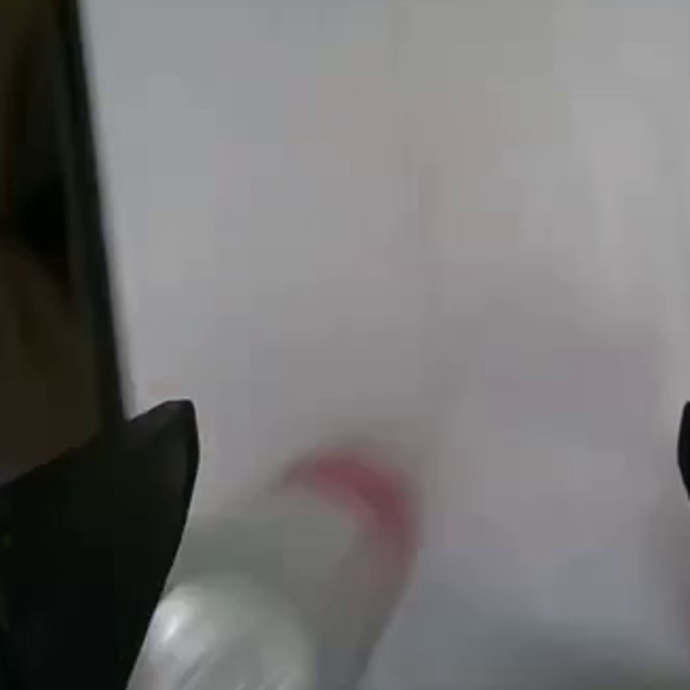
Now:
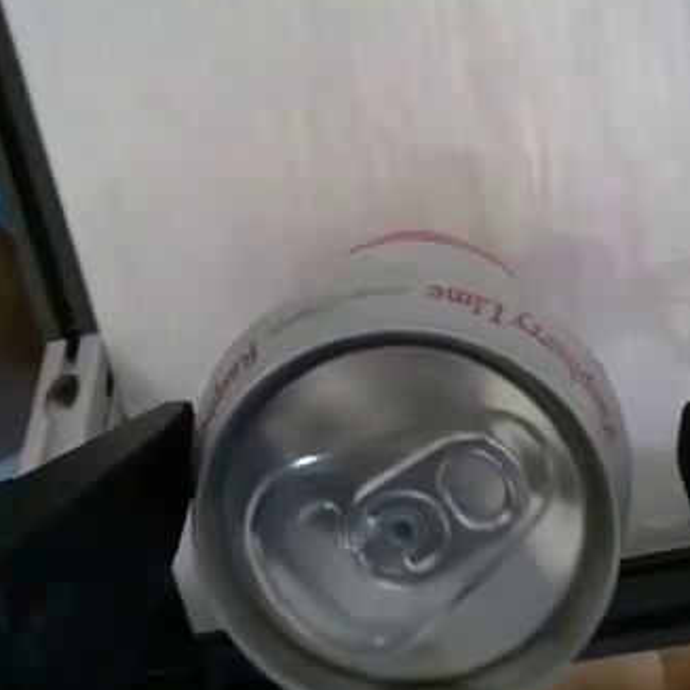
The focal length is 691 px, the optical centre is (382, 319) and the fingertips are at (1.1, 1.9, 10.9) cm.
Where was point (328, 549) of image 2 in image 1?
out of view
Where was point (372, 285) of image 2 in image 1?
[244, 553]
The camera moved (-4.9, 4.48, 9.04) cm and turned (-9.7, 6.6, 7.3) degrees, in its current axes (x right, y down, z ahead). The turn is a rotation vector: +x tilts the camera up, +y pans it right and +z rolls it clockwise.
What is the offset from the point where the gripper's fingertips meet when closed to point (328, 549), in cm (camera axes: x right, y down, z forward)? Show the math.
Match in image 1: out of view, so can't triangulate
Depth by eye ≈ 9.0 cm
Right of the camera = (x − centre x) × depth / focal length = (328 − 382) × 9.0 / 691 = -0.7 cm
Down from the camera = (y − centre y) × depth / focal length = (549 − 319) × 9.0 / 691 = 3.0 cm
From the fingertips = (right, down, depth) − fingertips = (-0.7, 3.0, 9.0) − (1.1, 1.9, 10.9) = (-1.8, 1.1, -1.9) cm
Is that point where the fingertips would close? yes
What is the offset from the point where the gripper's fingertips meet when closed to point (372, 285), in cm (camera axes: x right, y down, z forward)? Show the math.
Match in image 1: (244, 553)
Lens distortion: small
Without the rotation = (244, 553) rotated by (9.7, -6.6, -7.3) degrees = (190, 453)
Parallax in x = 190 − 372 = -182 px
Pixels from centre = 190 − 382 = -192 px
Depth = (focal length × move right − pixels from centre × move ahead) / parallax = (691 × (-4.9) − (-192) × 9.04) / (-182) = (-3385.9 − (-1735.68)) / (-182) = -1650.22 / (-182) = 9.1 cm
Right of the camera = (x − centre x) × depth / focal length = (372 − 382) × 9.1 / 691 = -0.1 cm
Down from the camera = (y − centre y) × depth / focal length = (285 − 319) × 9.1 / 691 = -0.4 cm
From the fingertips = (right, down, depth) − fingertips = (-0.1, -0.4, 9.1) − (1.1, 1.9, 10.9) = (-1.2, -2.3, -1.8) cm
Is that point where the fingertips would close? no
